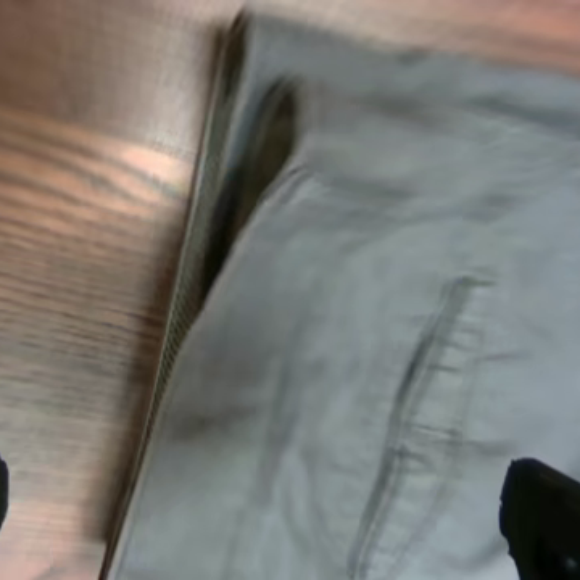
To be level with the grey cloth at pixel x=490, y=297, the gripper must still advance 12.4 cm.
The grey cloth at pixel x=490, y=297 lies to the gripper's right.
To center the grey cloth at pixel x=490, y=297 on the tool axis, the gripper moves 9.8 cm right and 2.6 cm down.
